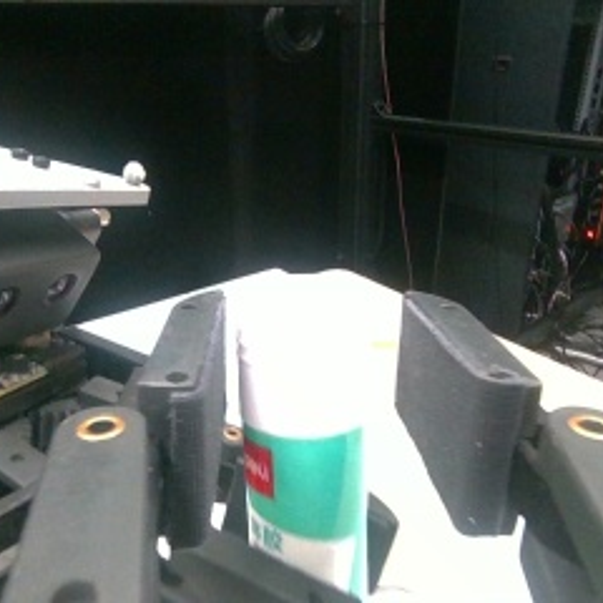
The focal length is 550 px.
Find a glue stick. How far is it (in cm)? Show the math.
Position in the image: (302, 400)
Edge pixels: (244, 449), (360, 449)
Apparent span = 360 − 244 = 116 px
True span ≈ 2.2 cm
Distance = focal length × true span / apparent span = 550 × 2.2 / 116 = 10.4 cm
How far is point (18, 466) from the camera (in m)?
0.11
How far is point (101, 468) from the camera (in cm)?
6.1
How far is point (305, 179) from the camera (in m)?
1.47
